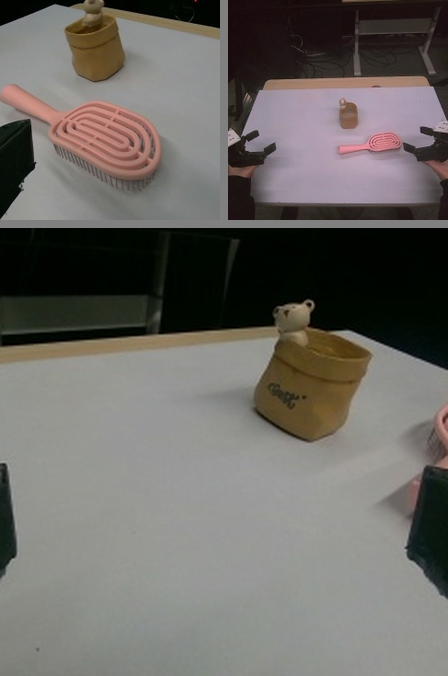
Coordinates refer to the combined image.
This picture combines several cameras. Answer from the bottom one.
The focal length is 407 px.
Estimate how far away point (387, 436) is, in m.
0.393
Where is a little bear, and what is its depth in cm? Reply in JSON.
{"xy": [293, 318], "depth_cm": 32.9}
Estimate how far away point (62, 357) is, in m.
0.434
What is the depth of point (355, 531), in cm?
26.5
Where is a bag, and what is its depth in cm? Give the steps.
Position in the image: (310, 384)
Opposite edges: (273, 355), (355, 391)
Size in pixels = √((355 - 273)² + (391 - 355)²) = 90 px
Physical size ≈ 7.4 cm
Depth = focal length · physical size / size in pixels = 407 · 7.4 / 90 = 33.5 cm
